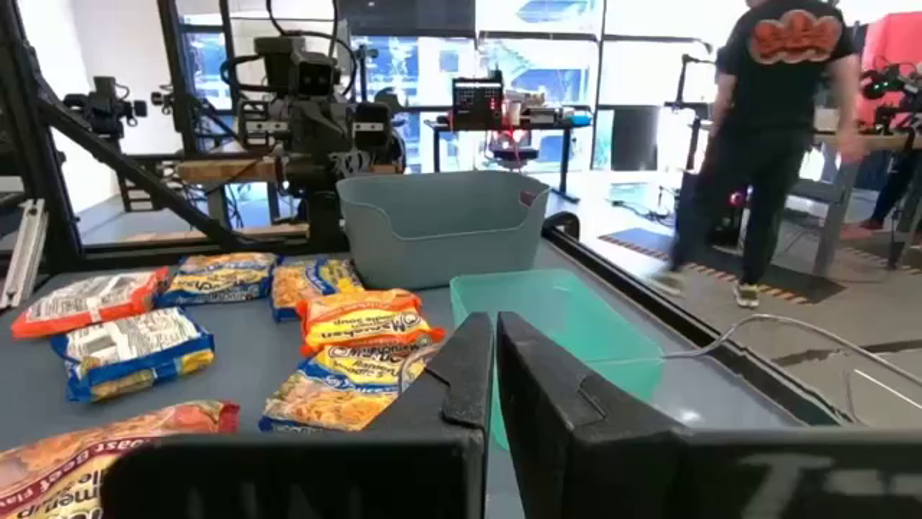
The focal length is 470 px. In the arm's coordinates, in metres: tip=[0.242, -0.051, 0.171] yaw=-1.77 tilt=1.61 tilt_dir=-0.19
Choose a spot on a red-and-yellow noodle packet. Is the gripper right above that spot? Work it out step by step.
Red-and-yellow noodle packet: pixel (372, 317)
Spot straight below the gripper: below the picture
Gap right in the picture ≈ -0.096 m
Gap up in the picture ≈ 0.317 m
Picture right, in the arm's axes = (cos(yaw), sin(yaw)) = (cos(-1.77), sin(-1.77)) = (-0.198, -0.980)
Picture up, in the arm's axes = (-sin(yaw), cos(yaw)) = (0.980, -0.198)
Move = gap right * picture right + gap up * picture up = -0.096 * (-0.198, -0.980) + 0.317 * (0.980, -0.198) = (0.330, 0.031) m
New position = tip + move = (0.242, -0.051) + (0.330, 0.031) = (0.572, -0.020) m
Distance to move = sqrt(0.330^2 + 0.031^2) = 0.331 m
Lined up (within 0.02 m)? 0.331 >= 0.02, so no
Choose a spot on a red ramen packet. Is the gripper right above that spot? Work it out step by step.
Red ramen packet: pixel (52, 470)
Spot straight below the gripper: below the picture
Gap right in the picture ≈ -0.234 m
Gap up in the picture ≈ 0.108 m
Picture right, in the arm's axes = (cos(yaw), sin(yaw)) = (cos(-1.77), sin(-1.77)) = (-0.198, -0.980)
Picture up, in the arm's axes = (-sin(yaw), cos(yaw)) = (0.980, -0.198)
Move = gap right * picture right + gap up * picture up = -0.234 * (-0.198, -0.980) + 0.108 * (0.980, -0.198) = (0.152, 0.208) m
New position = tip + move = (0.242, -0.051) + (0.152, 0.208) = (0.394, 0.157) m
Distance to move = sqrt(0.152^2 + 0.208^2) = 0.258 m
Lined up (within 0.02 m)? 0.258 >= 0.02, so no
